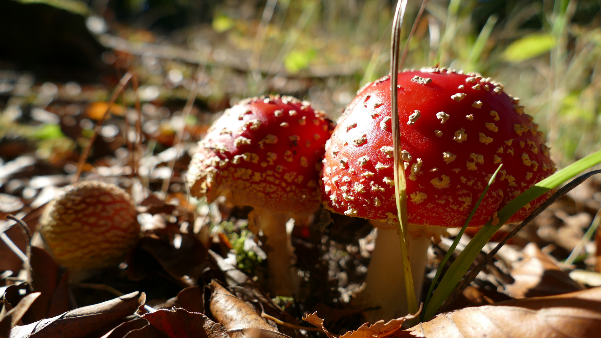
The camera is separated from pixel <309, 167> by 0.134 m.
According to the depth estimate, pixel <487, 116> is 0.112 m from the camera.
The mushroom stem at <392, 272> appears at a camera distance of 0.143 m.
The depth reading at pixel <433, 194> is 0.106 m.
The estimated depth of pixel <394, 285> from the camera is 0.142 m.
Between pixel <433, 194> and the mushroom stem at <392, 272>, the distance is 0.048 m.
